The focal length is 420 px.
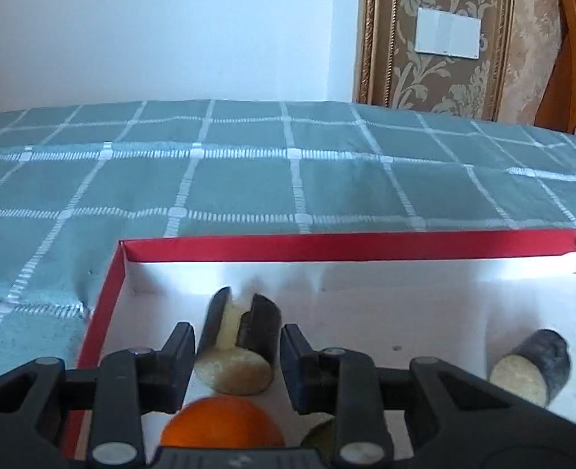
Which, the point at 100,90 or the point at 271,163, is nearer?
the point at 271,163

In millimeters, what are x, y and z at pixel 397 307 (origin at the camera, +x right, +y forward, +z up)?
(61, 227, -40)

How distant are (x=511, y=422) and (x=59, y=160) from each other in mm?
412

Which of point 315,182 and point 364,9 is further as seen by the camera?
point 364,9

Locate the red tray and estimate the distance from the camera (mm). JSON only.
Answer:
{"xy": [352, 240], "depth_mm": 230}

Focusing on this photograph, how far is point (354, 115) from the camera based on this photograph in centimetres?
50.2

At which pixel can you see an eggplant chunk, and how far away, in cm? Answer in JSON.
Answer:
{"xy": [236, 353], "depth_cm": 16.2}

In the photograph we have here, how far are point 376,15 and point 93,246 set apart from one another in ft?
2.09

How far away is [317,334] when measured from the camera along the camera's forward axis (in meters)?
0.21

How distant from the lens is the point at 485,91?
849mm

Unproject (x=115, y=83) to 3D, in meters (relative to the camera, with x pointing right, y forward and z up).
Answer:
(-0.302, 0.676, 0.272)

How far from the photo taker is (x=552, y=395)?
15.3 cm

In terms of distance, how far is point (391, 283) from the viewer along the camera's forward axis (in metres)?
0.24

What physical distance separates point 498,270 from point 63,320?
26.2 centimetres

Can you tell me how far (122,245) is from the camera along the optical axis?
20.7 cm

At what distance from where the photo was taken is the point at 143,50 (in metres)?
0.66

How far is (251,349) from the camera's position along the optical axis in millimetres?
164

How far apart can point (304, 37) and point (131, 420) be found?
79.3cm

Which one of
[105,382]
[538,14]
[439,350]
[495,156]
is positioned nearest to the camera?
[105,382]
